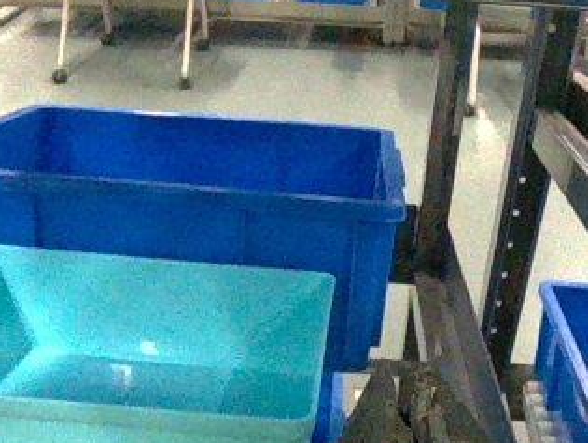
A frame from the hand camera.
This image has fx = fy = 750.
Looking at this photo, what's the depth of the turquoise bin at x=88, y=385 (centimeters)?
66.9 centimeters
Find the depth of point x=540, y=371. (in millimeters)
1202 millimeters
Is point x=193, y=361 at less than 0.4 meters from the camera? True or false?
False
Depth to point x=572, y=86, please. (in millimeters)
877 millimeters
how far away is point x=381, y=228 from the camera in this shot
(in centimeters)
68.1 centimeters
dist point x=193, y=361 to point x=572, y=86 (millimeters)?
543 millimeters
